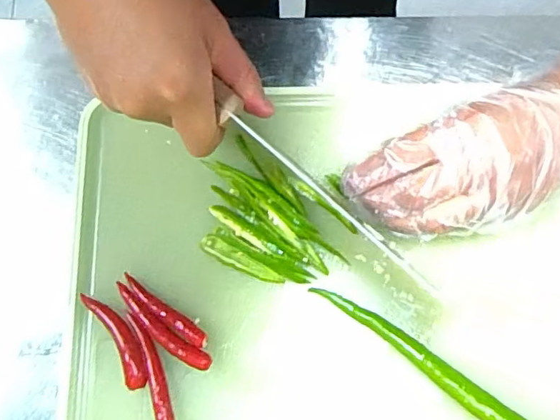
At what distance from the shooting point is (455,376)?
317 mm

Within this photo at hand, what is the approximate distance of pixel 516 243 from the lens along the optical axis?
375mm

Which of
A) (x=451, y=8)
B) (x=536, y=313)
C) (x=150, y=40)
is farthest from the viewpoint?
(x=451, y=8)

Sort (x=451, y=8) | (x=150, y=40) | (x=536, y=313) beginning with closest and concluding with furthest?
(x=150, y=40)
(x=536, y=313)
(x=451, y=8)

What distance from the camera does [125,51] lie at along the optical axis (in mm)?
260

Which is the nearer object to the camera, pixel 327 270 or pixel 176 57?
pixel 176 57

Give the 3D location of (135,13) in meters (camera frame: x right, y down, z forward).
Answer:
(-0.071, -0.096, 0.257)

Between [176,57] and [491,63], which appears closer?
[176,57]

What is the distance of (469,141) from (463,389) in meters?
0.144

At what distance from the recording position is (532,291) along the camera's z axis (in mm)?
370

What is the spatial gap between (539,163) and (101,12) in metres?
0.243

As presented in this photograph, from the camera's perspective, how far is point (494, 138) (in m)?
0.283

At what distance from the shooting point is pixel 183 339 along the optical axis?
12.72 inches

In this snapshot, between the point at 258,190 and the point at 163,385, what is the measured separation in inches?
5.31

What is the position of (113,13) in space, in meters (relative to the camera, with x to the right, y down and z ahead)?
(-0.081, -0.096, 0.256)

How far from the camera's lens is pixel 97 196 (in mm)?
350

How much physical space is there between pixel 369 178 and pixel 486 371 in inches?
6.61

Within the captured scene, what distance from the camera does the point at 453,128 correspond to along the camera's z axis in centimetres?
28.7

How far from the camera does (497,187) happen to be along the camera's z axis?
0.939 ft

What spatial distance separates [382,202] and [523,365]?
0.521ft

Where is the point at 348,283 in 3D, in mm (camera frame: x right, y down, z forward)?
(43, 47, 342)

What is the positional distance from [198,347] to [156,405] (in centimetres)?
4.2

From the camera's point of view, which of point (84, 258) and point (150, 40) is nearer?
point (150, 40)
